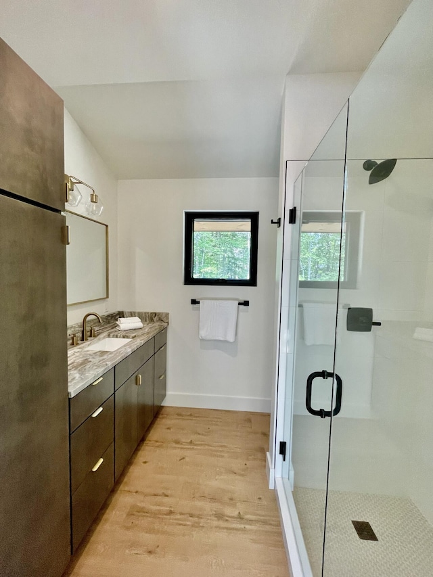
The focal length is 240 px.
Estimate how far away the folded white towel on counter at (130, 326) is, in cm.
217.0
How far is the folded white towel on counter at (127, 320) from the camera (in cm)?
224.0
